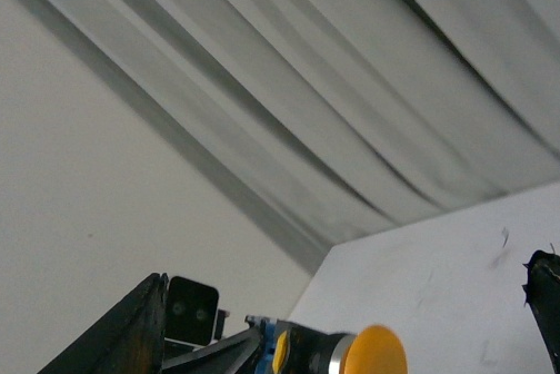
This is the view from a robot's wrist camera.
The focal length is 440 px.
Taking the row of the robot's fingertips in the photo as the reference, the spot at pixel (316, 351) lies below it.
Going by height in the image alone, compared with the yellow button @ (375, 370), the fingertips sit higher.
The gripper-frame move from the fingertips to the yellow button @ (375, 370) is 2.4cm to the right, 8.4cm down and 3.7cm forward.
